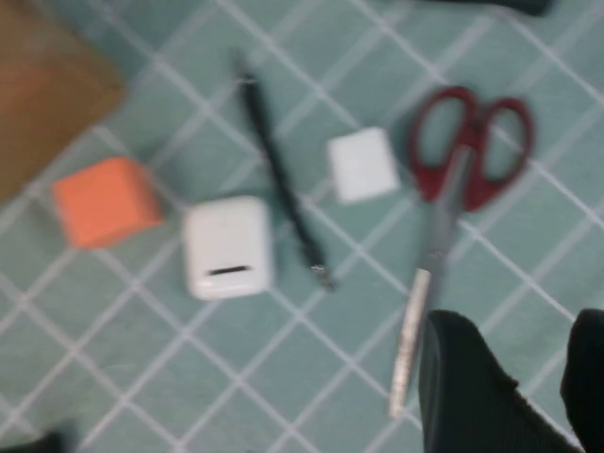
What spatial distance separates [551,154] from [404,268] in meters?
0.100

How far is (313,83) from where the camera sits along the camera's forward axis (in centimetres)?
31.7

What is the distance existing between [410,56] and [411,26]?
0.016 meters

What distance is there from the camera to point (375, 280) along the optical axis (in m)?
0.313

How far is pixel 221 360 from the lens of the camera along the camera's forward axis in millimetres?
315

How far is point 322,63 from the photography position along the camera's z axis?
1.040 ft

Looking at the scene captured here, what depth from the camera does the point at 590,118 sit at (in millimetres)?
314

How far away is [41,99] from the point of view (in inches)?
10.10

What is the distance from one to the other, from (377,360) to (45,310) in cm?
18.5

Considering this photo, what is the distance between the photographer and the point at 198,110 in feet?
1.054

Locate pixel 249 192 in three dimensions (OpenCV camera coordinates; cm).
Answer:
(-2.7, -2.6, 31.9)

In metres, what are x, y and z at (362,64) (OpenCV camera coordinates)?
(0.035, -0.096, 0.316)

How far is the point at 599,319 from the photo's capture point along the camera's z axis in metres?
0.106

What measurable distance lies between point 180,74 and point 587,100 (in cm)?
22.4

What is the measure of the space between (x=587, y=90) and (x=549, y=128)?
0.100ft

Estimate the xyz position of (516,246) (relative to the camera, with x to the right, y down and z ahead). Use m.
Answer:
(0.118, 0.004, 0.311)

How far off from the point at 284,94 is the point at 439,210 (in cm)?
10.7

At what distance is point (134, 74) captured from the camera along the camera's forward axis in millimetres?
324
